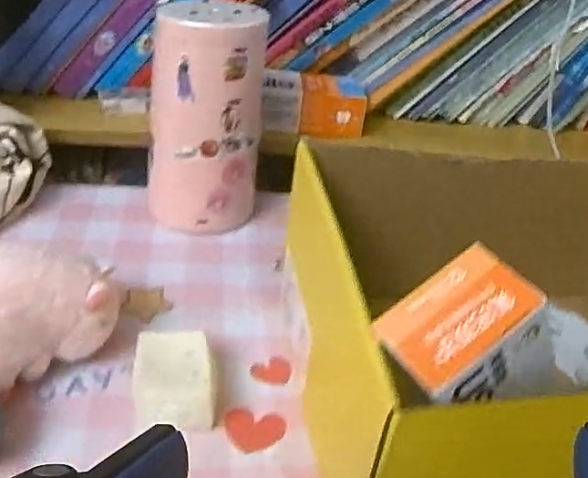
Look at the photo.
What is the Euclidean distance between the spot at (385, 140) and the spot at (311, 254)?
A) 1.343 metres
B) 0.131 metres
C) 0.284 metres
D) 0.618 metres

C)

How far from the spot at (186, 177) is the spot at (141, 99)?
A) 0.142 metres
B) 0.066 metres
C) 0.031 metres

A)

does the spot at (385, 161) exceed 0.3 metres in distance from the camera
A) Yes
B) No

A)

camera to the spot at (385, 140) distance pls
A) 0.307 metres
B) 0.616 metres

B)

Let me know the depth of the spot at (122, 207).
A) 0.547 metres
B) 0.862 metres

A)

